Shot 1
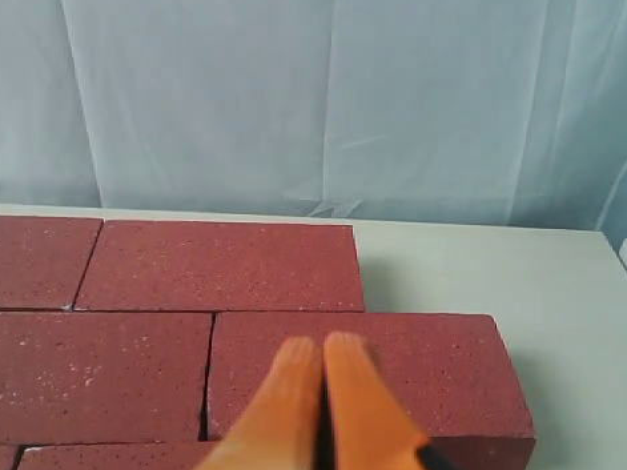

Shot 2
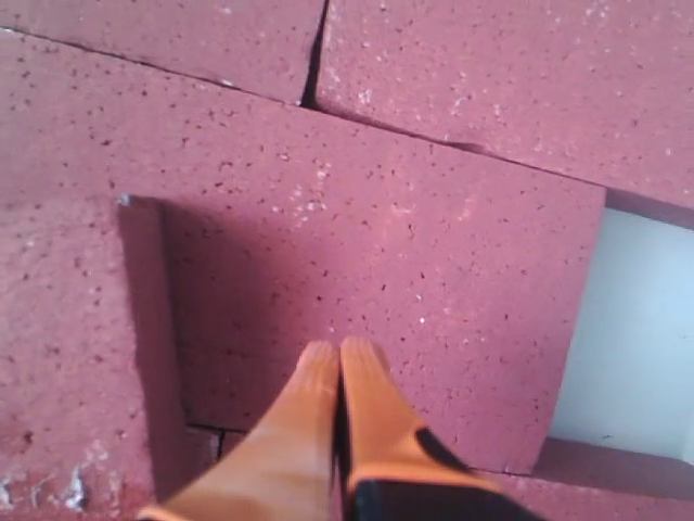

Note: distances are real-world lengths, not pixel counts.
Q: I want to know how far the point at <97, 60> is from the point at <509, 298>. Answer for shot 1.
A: 47.0 cm.
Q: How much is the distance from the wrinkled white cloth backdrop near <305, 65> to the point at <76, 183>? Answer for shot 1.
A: 29.2 cm.
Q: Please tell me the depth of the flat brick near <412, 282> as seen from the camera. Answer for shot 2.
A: 20.3 cm.
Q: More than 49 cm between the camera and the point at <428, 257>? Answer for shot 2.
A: No.
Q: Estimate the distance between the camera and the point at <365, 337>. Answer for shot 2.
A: 20.2 cm.
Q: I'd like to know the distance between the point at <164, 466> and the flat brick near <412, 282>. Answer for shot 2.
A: 10.3 cm.
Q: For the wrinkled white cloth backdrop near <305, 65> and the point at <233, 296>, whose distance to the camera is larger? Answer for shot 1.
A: The wrinkled white cloth backdrop near <305, 65>.
